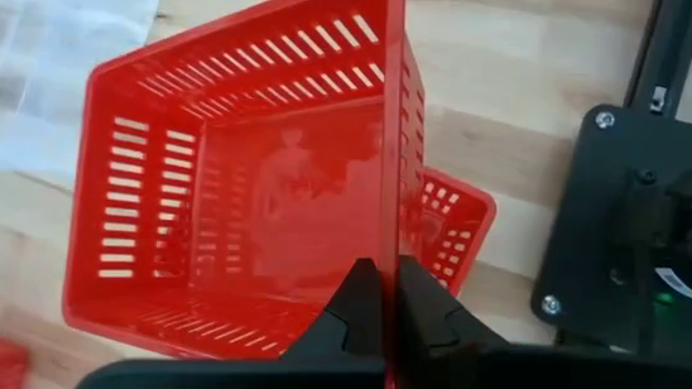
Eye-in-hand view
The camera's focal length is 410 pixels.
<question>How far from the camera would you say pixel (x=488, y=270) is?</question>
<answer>About 251mm</answer>
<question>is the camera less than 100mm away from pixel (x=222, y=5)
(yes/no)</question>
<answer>No</answer>
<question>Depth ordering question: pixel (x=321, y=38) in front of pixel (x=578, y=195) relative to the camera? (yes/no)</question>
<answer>Yes</answer>
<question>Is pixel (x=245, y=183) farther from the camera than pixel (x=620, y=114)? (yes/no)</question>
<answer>No</answer>
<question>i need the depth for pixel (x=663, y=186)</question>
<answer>About 218mm</answer>
